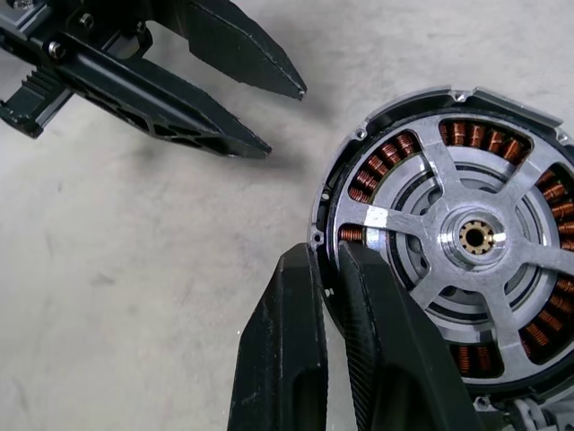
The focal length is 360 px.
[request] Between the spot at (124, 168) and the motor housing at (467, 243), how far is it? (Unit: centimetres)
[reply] 14.5 cm or so.
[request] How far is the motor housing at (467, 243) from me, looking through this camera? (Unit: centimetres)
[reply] Depth: 9.4 cm.
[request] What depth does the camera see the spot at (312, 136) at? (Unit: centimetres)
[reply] It's 15.6 cm away.
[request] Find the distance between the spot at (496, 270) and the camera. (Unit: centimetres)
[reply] Roughly 9.3 cm from the viewpoint.
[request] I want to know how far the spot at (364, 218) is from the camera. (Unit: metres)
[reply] I'd estimate 0.101 m.
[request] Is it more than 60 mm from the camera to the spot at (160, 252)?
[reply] Yes.
